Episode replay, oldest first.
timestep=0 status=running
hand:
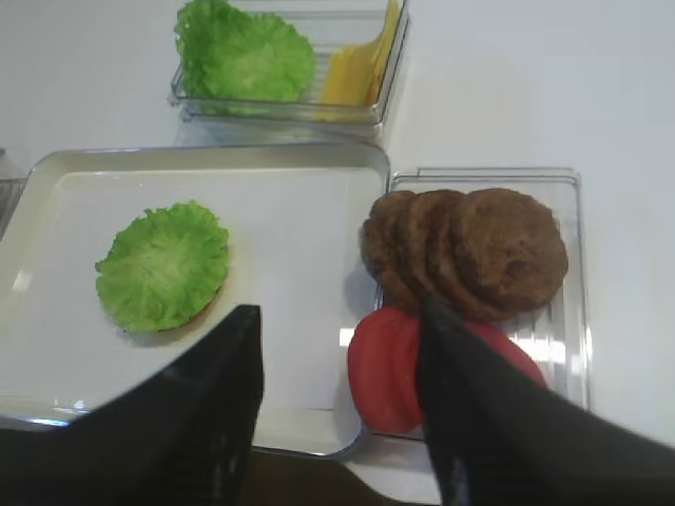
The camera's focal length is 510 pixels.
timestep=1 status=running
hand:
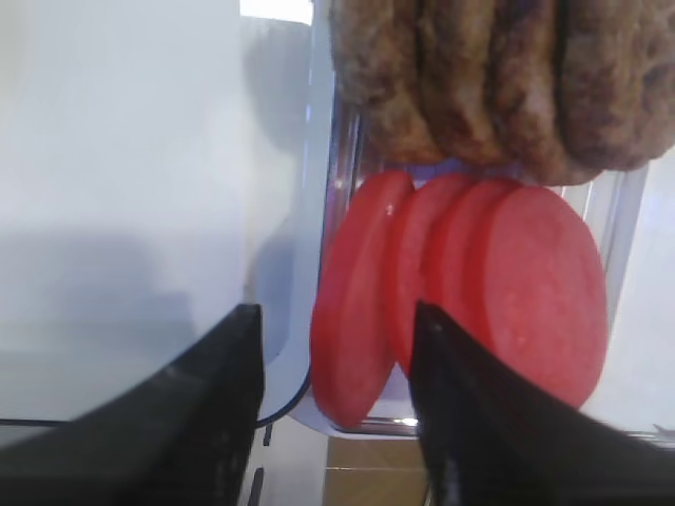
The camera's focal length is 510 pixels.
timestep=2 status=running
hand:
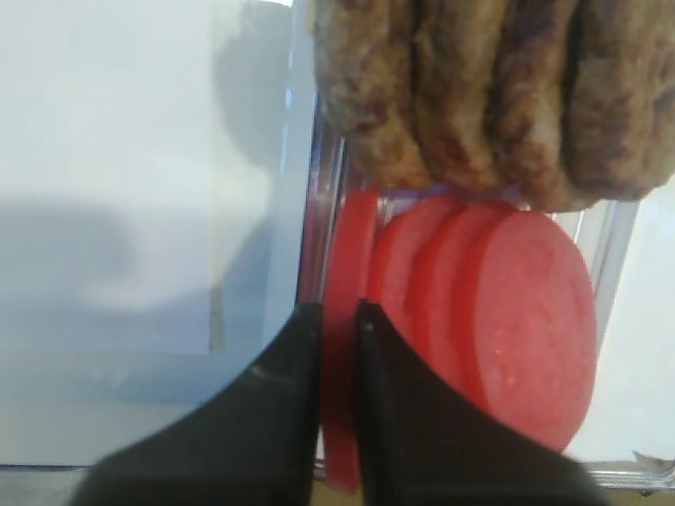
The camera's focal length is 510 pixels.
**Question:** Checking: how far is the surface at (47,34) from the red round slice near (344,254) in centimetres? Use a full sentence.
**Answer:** The distance separating the surface at (47,34) and the red round slice near (344,254) is roughly 11.6 cm.

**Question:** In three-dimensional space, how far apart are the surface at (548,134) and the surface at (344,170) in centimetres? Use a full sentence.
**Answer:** The distance separating the surface at (548,134) and the surface at (344,170) is roughly 5.1 cm.

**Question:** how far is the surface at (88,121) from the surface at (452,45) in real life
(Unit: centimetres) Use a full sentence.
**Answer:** The straight-line distance between the surface at (452,45) and the surface at (88,121) is 11.6 cm.

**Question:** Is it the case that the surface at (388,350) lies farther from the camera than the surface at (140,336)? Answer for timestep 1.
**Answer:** no

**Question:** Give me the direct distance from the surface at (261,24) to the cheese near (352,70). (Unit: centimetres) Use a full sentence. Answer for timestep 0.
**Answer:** Measured in 3D, the distance from the surface at (261,24) to the cheese near (352,70) is 11.5 cm.

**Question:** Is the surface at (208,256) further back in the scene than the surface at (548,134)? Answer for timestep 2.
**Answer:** yes

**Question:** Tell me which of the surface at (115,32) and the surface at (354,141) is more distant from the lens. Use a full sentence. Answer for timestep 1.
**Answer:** Of the surface at (115,32) and the surface at (354,141), the one sitting further away is the surface at (115,32).

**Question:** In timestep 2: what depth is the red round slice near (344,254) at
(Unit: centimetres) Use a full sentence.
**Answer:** The red round slice near (344,254) has a depth from the camera of 12.2 cm.

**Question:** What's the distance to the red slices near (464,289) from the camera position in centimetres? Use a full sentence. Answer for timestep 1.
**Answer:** The distance from the camera to the red slices near (464,289) is 15.9 cm.

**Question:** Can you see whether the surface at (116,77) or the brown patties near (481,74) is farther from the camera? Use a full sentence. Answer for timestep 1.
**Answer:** Checking the surface at (116,77) against the brown patties near (481,74), the farther from the camera turns out to be the surface at (116,77).

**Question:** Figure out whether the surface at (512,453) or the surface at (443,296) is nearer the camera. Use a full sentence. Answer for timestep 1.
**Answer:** Between the surface at (512,453) and the surface at (443,296), the nearer to the camera turns out to be the surface at (512,453).

